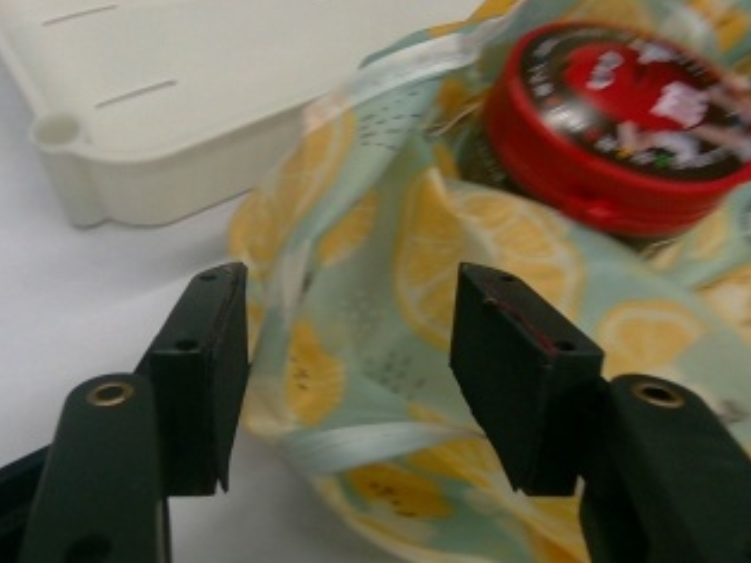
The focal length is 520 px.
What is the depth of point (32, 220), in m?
0.180
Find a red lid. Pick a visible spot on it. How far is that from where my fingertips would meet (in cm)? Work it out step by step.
Where the fingertips would meet: at (347, 311), depth ~ 11.4 cm
Red lid: at (630, 122), depth ~ 12.1 cm
Forward = object depth - fingertip depth = 12.1 - 11.4 = 0.7 cm
Right of the fingertips ~ 6.8 cm
Down from the fingertips ~ -4.4 cm
Total distance = sqrt(forward**2 + right**2 + down**2) = sqrt(0.7**2 + 6.8**2 + (-4.4)**2) = 8.1 cm
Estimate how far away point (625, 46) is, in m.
0.138
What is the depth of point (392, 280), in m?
0.116
